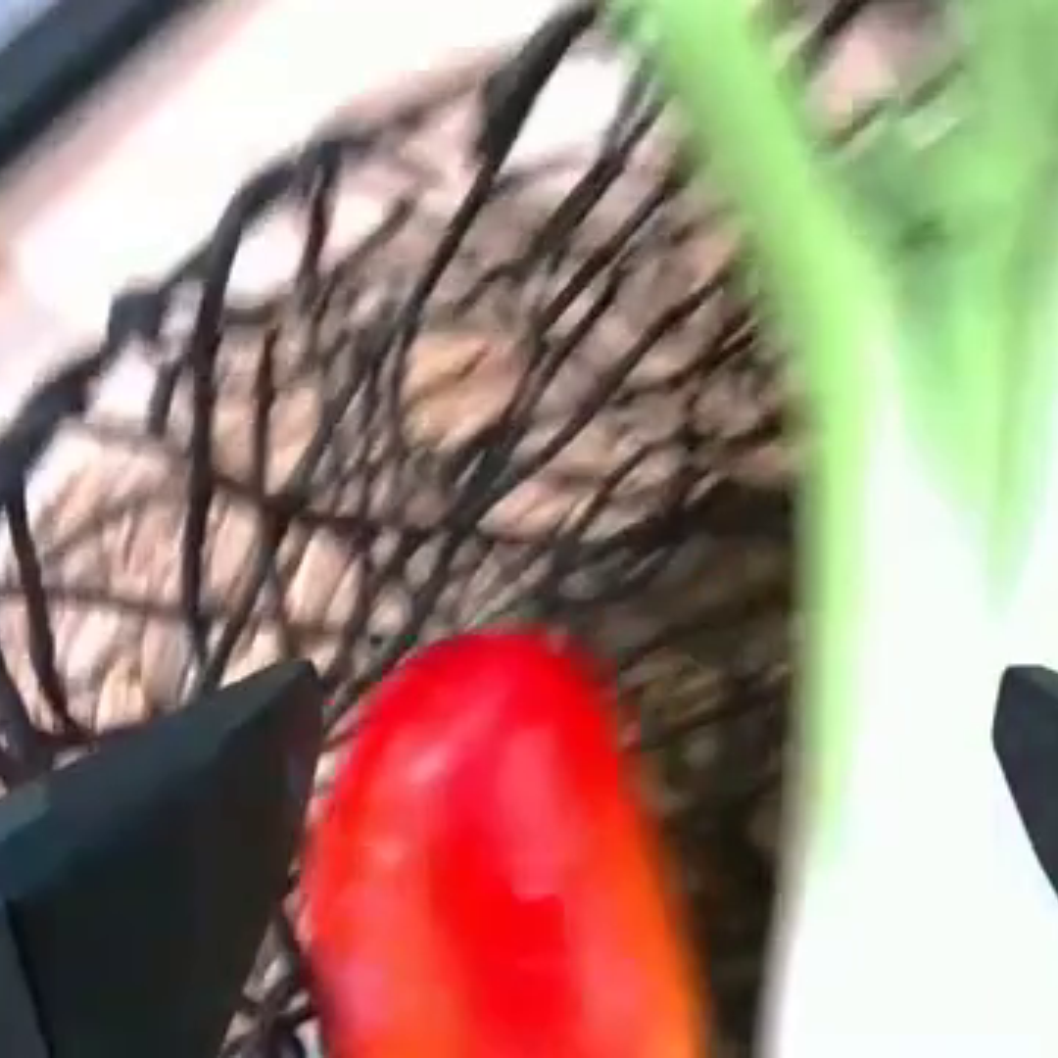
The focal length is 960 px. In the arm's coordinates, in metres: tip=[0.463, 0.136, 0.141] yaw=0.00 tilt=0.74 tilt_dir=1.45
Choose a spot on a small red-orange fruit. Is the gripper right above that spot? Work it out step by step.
Small red-orange fruit: pixel (498, 853)
Going straight down, the gripper lands at: (603, 772)
Gap right in the picture ≈ -0.018 m
Gap up in the picture ≈ -0.013 m
Picture right, in the arm's axes = (cos(yaw), sin(yaw)) = (cos(0.00), sin(0.00)) = (1.000, 0.000)
Picture up, in the arm's axes = (-sin(yaw), cos(yaw)) = (0.000, 1.000)
Move = gap right * picture right + gap up * picture up = -0.018 * (1.000, 0.000) + (-0.013) * (0.000, 1.000) = (-0.018, -0.013) m
New position = tip + move = (0.463, 0.136) + (-0.018, -0.013) = (0.445, 0.123) m
Distance to move = sqrt((-0.018)^2 + (-0.013)^2) = 0.022 m
Lined up (within 0.02 m)? 0.022 >= 0.02, so no
